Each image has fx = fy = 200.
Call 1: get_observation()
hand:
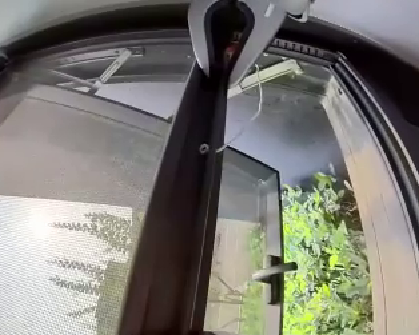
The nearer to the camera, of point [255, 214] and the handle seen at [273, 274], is the handle seen at [273, 274].
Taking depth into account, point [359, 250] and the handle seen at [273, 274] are 21 centimetres apart.
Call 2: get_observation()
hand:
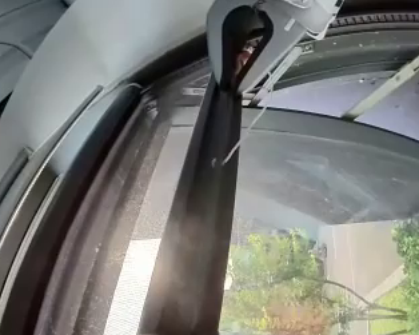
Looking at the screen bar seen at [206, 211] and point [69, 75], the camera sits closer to the screen bar seen at [206, 211].
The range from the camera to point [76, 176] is 28 centimetres.
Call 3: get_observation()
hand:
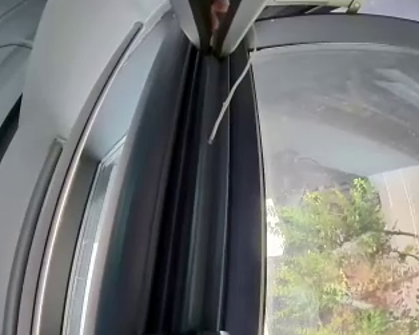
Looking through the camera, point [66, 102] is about 55 centimetres away.
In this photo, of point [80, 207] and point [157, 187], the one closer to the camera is point [157, 187].
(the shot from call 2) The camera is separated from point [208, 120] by 18 centimetres.
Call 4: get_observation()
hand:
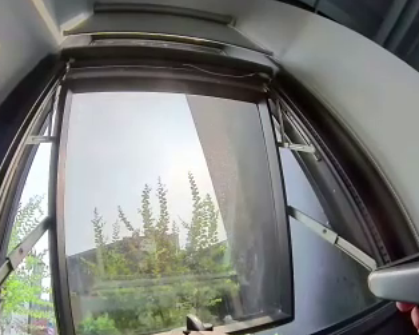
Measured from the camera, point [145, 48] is 59 centimetres away.
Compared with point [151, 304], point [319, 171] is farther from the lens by 11 centimetres.
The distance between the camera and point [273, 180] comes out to 67 centimetres.
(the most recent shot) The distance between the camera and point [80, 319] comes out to 34 centimetres.
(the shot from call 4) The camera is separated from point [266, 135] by 73 centimetres.
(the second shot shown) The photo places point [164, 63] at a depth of 45 centimetres.
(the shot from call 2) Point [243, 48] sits 24 centimetres from the camera.
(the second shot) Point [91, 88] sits 53 centimetres from the camera.
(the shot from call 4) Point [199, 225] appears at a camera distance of 55 centimetres.
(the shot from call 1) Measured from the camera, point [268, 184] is 62 centimetres away.
